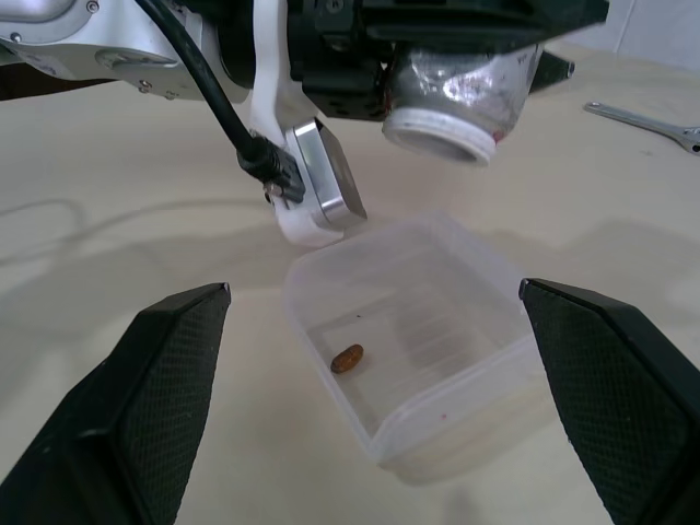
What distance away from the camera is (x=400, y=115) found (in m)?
0.145

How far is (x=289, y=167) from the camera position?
14.9cm

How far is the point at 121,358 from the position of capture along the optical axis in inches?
2.55

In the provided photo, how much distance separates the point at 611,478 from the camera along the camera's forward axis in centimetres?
6.9

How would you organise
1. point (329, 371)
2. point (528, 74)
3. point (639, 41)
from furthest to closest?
point (639, 41) > point (329, 371) > point (528, 74)

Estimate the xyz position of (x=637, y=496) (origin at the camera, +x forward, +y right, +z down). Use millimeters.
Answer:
(64, 43, 35)

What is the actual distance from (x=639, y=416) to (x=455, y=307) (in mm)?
196

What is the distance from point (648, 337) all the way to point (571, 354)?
0.016 metres

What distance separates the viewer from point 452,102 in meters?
0.135

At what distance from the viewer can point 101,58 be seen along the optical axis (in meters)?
0.178

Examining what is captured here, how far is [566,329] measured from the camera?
0.084 meters

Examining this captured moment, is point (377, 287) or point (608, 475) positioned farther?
point (377, 287)

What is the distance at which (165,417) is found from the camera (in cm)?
6.7

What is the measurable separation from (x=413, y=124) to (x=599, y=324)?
0.090 metres

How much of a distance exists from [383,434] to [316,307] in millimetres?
100

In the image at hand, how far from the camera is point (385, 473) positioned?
184 millimetres

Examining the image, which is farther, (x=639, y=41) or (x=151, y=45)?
(x=639, y=41)

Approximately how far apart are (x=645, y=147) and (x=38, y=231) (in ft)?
1.784

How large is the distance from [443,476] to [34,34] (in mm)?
243

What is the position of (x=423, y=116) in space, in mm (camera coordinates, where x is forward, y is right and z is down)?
(140, 25, -45)

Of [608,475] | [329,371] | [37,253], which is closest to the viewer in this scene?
[608,475]

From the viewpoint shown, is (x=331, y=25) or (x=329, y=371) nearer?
(x=331, y=25)

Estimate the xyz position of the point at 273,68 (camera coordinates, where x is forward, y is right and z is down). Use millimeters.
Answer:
(148, -24, -65)
